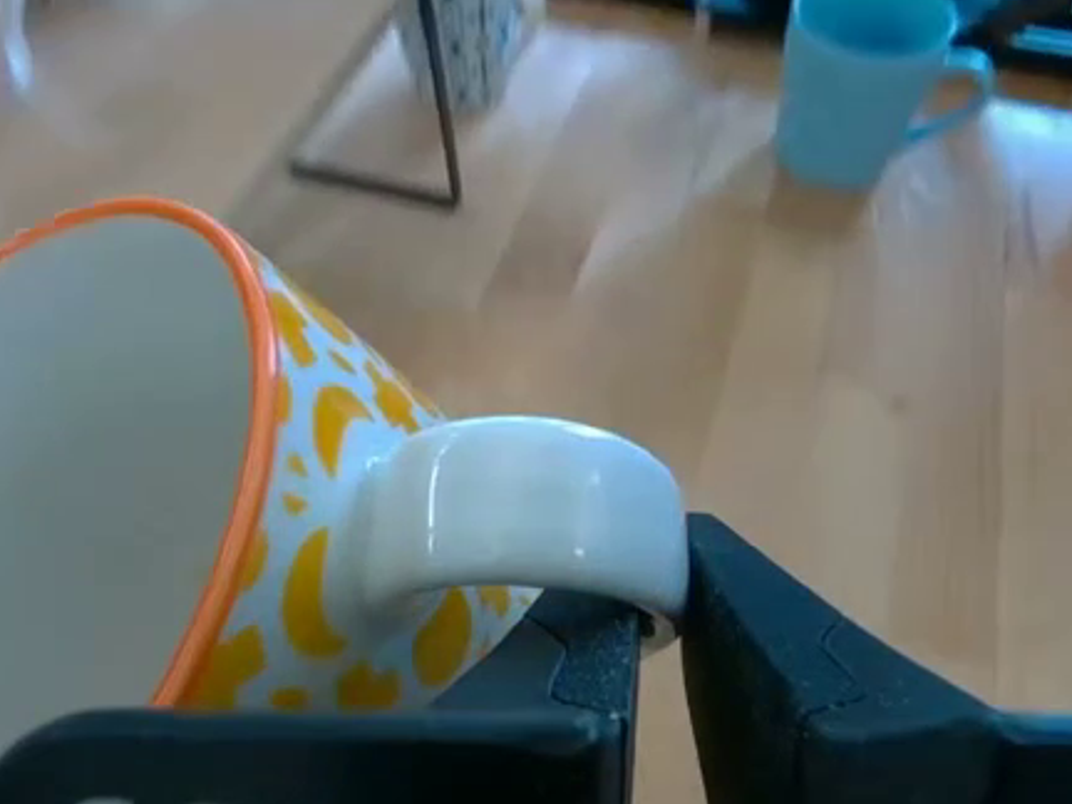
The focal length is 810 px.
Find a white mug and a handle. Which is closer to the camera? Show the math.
White mug: at (475, 23), depth ≈ 48.4 cm
Handle: at (517, 500), depth ≈ 8.2 cm
Compare the depths: 8.2 < 48.4
Closer to the camera: handle
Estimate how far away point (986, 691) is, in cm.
33.8
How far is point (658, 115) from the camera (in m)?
0.54
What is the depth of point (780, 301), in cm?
45.4
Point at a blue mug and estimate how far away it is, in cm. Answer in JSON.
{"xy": [872, 28], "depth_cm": 47.5}
